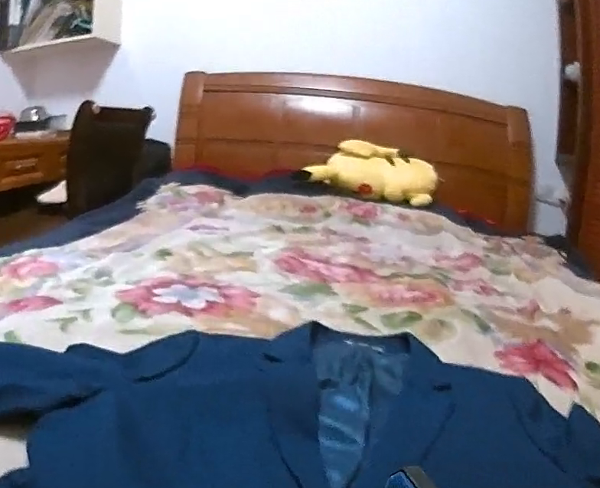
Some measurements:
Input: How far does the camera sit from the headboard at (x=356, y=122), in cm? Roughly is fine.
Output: 183 centimeters
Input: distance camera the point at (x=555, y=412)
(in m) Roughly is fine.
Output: 0.43 meters
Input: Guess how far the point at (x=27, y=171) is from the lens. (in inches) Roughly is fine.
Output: 61 inches
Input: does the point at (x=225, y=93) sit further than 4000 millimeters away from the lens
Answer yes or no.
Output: No
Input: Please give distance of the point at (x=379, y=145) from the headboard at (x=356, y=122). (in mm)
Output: 126 millimeters
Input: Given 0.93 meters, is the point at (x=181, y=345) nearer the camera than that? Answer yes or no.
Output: Yes
